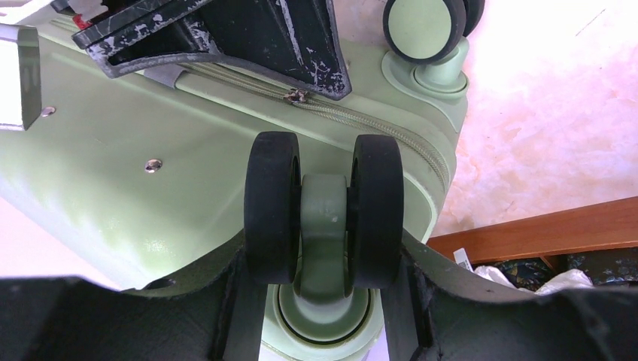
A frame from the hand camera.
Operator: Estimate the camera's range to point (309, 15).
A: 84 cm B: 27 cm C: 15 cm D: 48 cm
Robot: C
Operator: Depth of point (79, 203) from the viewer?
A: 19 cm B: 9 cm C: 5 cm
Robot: A
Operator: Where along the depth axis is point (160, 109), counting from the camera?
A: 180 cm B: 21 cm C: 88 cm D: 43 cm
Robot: B
